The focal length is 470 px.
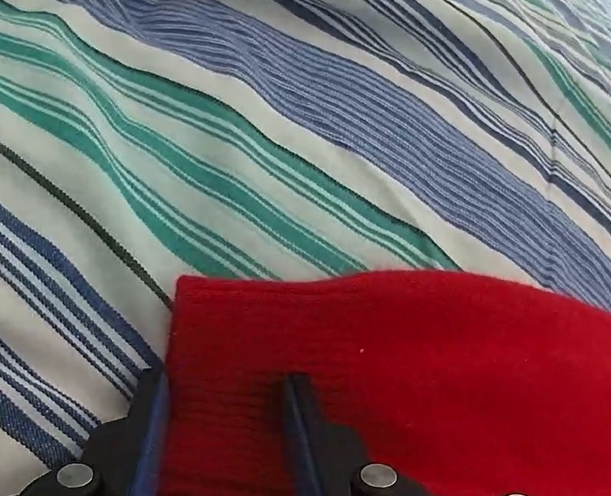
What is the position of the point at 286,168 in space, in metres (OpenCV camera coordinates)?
(-0.005, -0.024, 0.140)

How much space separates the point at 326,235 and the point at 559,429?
0.087 m

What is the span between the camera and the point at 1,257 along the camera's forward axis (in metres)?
0.092

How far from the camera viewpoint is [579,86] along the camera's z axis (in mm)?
231

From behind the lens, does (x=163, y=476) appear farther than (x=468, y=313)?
No

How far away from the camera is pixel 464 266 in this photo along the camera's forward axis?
143mm

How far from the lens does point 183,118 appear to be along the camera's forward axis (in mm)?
138

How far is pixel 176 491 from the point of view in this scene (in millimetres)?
87

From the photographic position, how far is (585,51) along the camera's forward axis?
0.326 m

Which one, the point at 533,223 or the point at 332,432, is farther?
the point at 533,223

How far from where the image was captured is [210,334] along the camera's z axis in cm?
10.6

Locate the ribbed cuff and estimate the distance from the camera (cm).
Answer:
(219, 440), 9.5 cm

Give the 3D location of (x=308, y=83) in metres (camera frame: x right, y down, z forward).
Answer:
(0.002, -0.060, 0.166)

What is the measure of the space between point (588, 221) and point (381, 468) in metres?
0.166

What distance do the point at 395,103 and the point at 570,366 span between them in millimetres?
113

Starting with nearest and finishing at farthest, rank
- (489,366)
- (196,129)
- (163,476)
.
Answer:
(163,476), (489,366), (196,129)

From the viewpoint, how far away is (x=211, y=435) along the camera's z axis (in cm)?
9.6

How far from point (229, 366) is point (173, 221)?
0.135 ft
